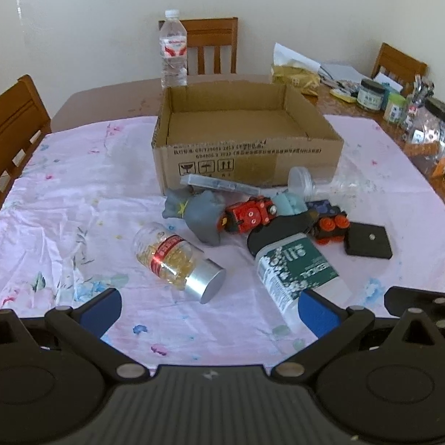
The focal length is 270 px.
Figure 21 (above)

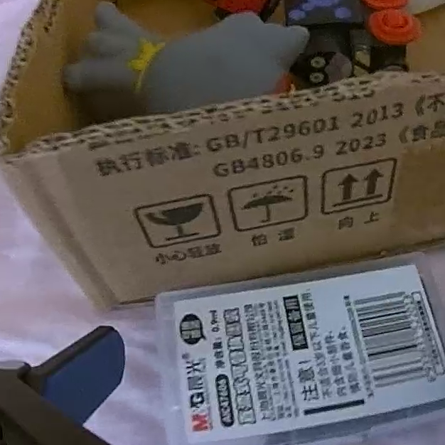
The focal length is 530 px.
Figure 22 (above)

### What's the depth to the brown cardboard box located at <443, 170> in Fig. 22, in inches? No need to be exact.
6

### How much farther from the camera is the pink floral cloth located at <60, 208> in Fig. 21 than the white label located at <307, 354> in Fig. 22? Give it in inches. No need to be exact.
8

